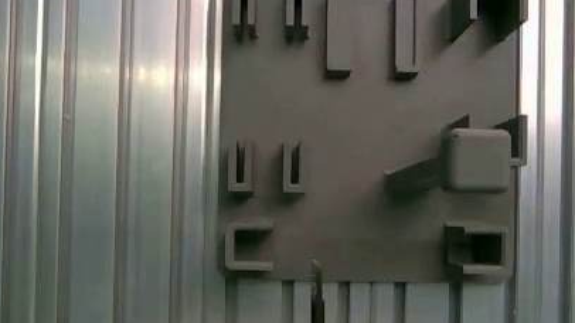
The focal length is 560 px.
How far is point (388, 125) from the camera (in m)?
0.391
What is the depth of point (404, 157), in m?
0.391
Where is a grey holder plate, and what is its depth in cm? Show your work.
Location: (371, 138)
Endpoints: (221, 126), (524, 126)
Size in the image = 524 − 221 = 303 px
Real size ≈ 19.9 cm
Depth = focal length × real size / size in the image = 560 × 19.9 / 303 = 36.8 cm
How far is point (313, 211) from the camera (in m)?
0.391
